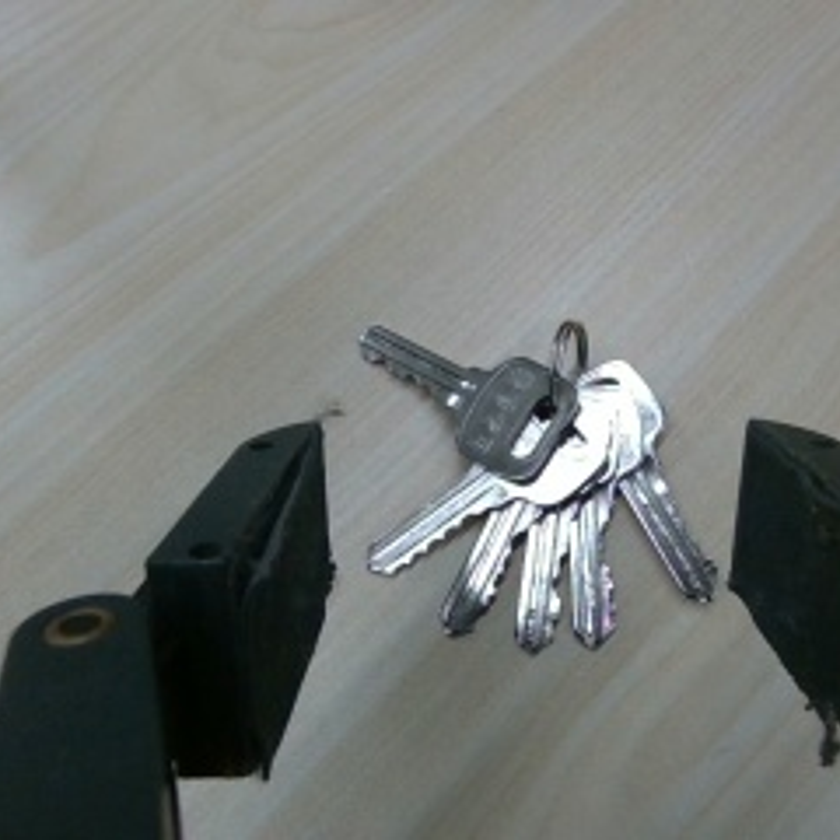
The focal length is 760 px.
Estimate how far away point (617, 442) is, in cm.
15.4
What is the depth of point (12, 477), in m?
0.16
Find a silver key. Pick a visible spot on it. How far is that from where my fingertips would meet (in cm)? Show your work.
Where the fingertips would meet: at (537, 470), depth: about 11.4 cm
Silver key: at (484, 491), depth: about 15.1 cm
Ahead = object depth - fingertip depth = 15.1 - 11.4 = 3.7 cm
Right of the fingertips: about -0.7 cm
Down from the fingertips: about 0.7 cm
Distance = sqrt(ahead^2 + right^2 + down^2) = sqrt(3.7^2 + (-0.7)^2 + 0.7^2) = 3.8 cm
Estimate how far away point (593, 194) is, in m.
0.18
